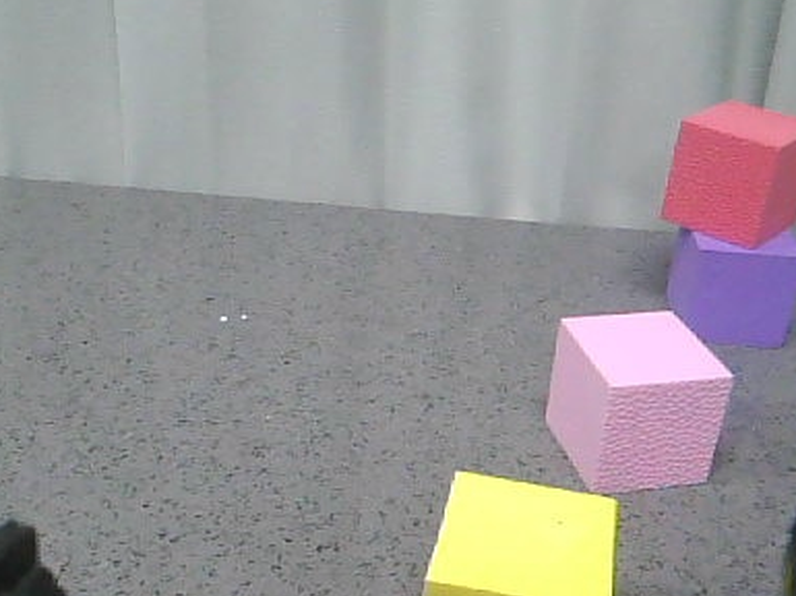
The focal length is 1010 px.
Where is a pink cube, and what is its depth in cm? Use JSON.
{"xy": [637, 400], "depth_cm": 44.5}
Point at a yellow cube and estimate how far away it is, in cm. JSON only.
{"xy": [522, 574], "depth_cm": 33.0}
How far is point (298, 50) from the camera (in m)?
0.688
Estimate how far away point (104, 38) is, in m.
0.687
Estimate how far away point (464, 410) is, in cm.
52.1
